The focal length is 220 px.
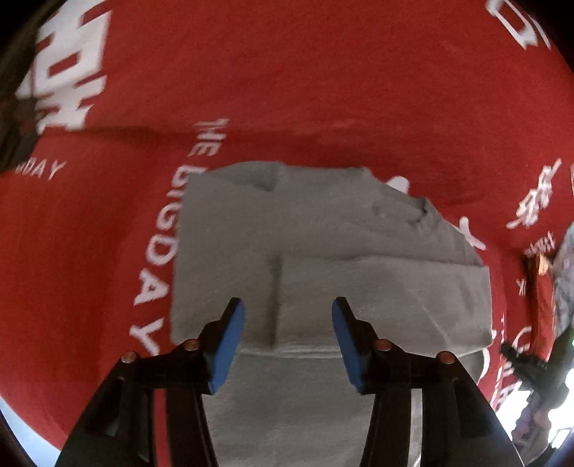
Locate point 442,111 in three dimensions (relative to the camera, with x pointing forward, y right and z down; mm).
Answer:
(169, 174, -149)

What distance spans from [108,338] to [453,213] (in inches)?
21.23

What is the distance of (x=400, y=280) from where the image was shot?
0.679 feet

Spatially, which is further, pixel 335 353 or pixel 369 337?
pixel 335 353

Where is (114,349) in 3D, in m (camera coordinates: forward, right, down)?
(0.141, -0.163, 0.098)

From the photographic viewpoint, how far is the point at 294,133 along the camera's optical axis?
0.24 m

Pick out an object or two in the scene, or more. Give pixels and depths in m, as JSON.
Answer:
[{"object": "gray cloth", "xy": [323, 259], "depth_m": 0.194}, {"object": "red cover", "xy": [323, 90], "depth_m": 0.175}]

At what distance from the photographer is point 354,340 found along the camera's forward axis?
8.3cm

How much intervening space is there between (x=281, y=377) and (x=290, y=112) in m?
0.25

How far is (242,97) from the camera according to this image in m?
0.18

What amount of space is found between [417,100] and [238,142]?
0.703 ft

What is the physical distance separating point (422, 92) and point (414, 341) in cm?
25.6

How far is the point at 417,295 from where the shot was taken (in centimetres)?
20.6

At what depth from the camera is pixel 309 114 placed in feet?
0.67

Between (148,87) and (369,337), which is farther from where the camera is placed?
(148,87)

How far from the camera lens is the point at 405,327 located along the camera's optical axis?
18.6 cm

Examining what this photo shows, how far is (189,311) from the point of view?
0.480 ft
